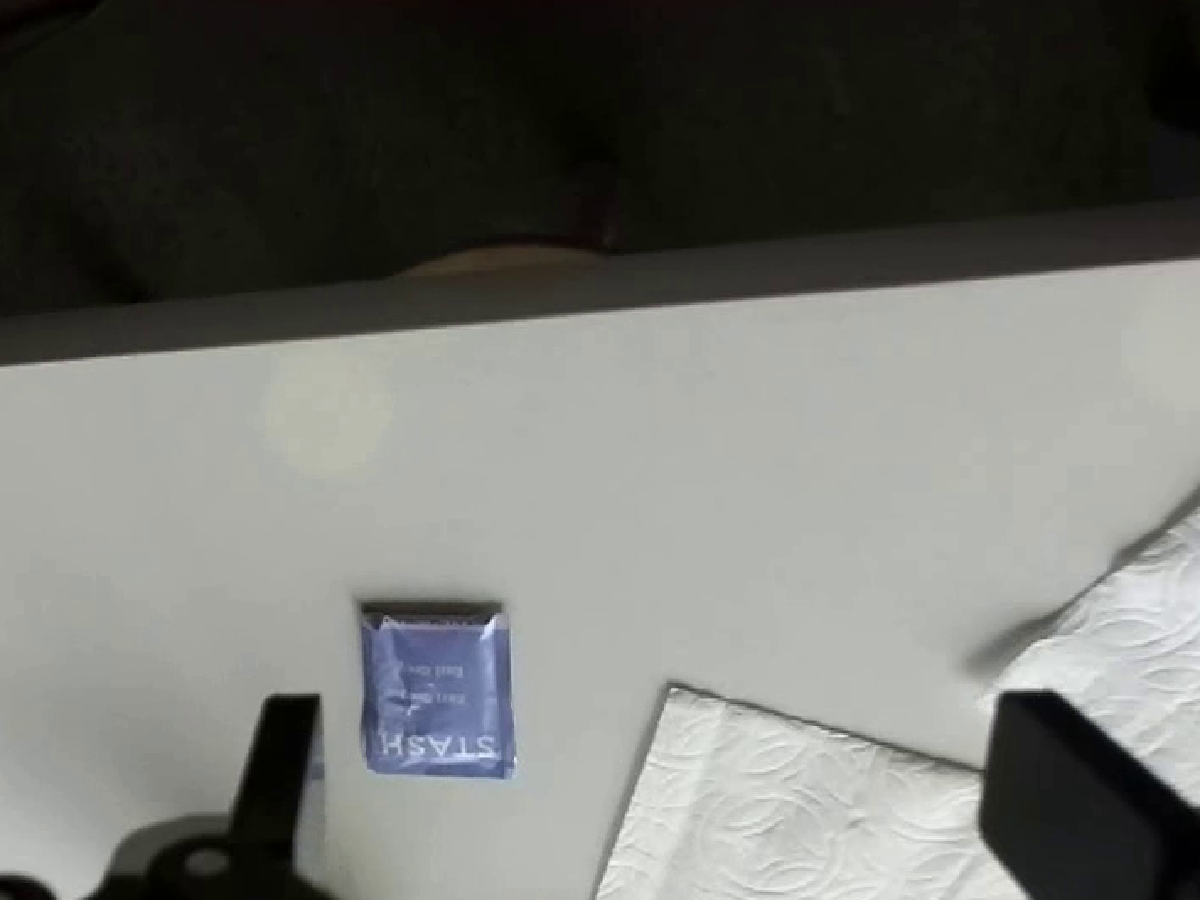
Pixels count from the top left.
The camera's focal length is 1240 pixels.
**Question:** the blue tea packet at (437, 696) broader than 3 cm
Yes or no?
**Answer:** yes

